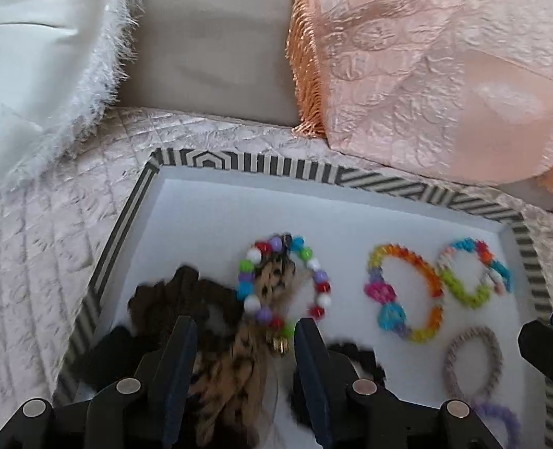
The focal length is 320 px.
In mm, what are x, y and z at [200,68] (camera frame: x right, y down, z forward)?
(-82, -180, 332)

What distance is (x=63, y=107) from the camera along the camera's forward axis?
0.217 m

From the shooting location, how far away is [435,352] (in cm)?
18.9

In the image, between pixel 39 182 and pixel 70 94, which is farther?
pixel 39 182

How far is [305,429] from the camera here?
0.157 metres

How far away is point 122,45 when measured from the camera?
0.223m

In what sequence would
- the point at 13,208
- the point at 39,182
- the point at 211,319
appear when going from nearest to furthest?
the point at 211,319
the point at 13,208
the point at 39,182

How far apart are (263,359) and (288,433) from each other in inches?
1.86

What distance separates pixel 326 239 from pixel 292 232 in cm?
2.5

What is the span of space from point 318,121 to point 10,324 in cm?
33.8

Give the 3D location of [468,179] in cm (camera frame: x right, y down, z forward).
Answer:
(20.5, -5.1, 29.6)

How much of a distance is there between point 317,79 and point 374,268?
183 mm

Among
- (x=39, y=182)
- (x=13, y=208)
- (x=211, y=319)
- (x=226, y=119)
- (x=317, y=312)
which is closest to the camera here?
(x=211, y=319)

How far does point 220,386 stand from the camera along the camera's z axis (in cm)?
13.3

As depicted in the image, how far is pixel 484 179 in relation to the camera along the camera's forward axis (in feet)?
0.956

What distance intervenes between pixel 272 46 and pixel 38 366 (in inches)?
13.76

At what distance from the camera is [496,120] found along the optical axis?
24.8 centimetres

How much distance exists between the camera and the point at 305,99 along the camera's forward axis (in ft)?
1.007

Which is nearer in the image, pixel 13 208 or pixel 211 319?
pixel 211 319

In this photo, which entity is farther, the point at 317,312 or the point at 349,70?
the point at 349,70

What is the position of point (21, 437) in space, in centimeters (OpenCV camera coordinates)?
(-5.7, 4.8, 4.3)

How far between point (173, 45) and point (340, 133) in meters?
0.208

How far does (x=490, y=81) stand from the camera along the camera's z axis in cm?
23.2
